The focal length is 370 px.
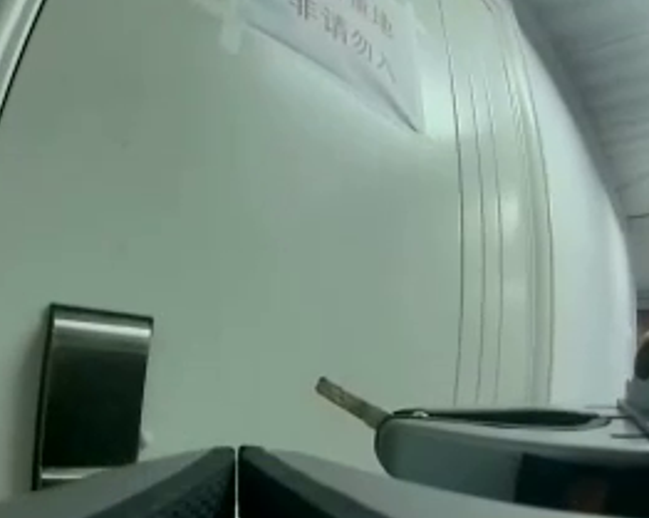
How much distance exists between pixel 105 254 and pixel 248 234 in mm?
117

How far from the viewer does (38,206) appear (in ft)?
0.605

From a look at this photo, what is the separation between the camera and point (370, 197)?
414mm

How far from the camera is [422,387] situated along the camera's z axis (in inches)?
17.91

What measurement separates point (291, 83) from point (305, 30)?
80 mm

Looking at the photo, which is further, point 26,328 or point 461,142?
point 461,142

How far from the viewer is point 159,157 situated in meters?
0.248

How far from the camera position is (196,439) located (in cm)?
24.4

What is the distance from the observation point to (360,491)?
0.253 ft

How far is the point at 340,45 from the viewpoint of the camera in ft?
1.353

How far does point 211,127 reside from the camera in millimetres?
281

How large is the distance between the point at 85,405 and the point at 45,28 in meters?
0.263

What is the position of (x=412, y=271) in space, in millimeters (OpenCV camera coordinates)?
(106, 14, 458)

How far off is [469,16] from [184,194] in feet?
2.761

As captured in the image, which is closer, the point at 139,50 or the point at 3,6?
the point at 3,6

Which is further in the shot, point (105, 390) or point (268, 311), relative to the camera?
point (268, 311)

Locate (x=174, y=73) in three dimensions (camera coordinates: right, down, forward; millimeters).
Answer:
(-112, -150, 262)

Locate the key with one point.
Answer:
[350,400]
